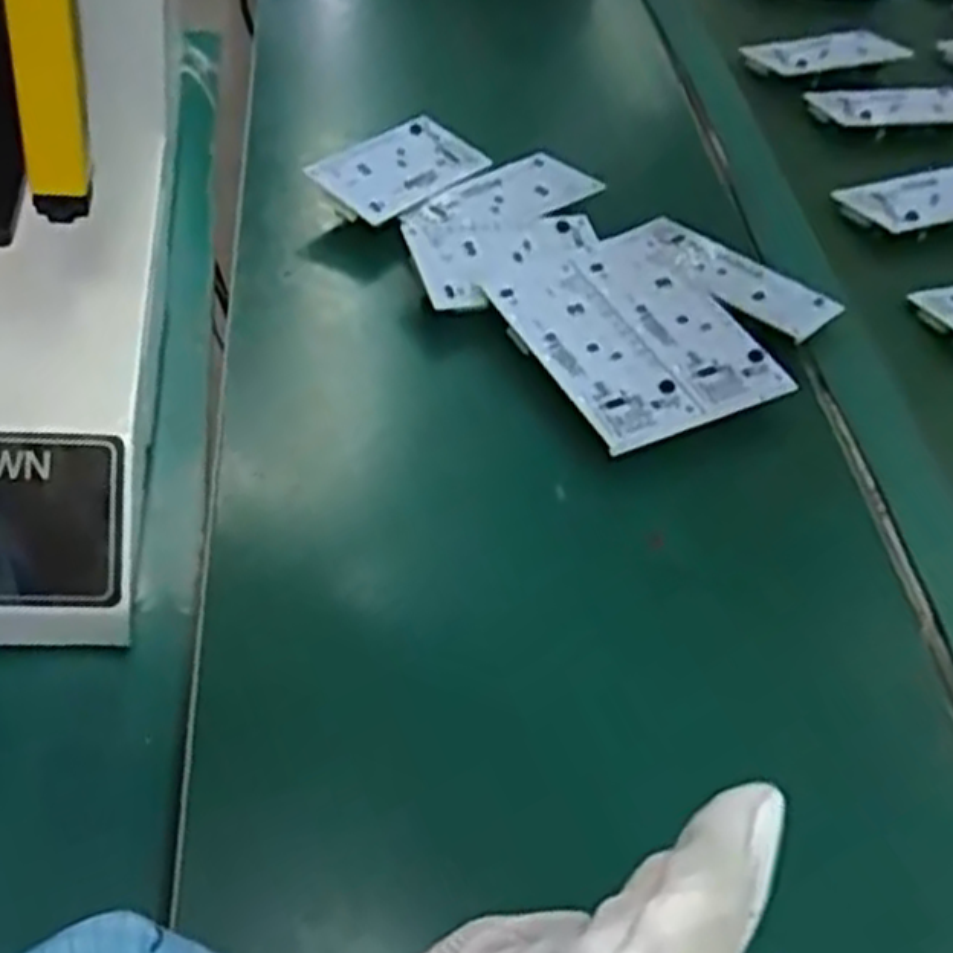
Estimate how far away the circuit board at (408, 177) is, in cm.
65.4
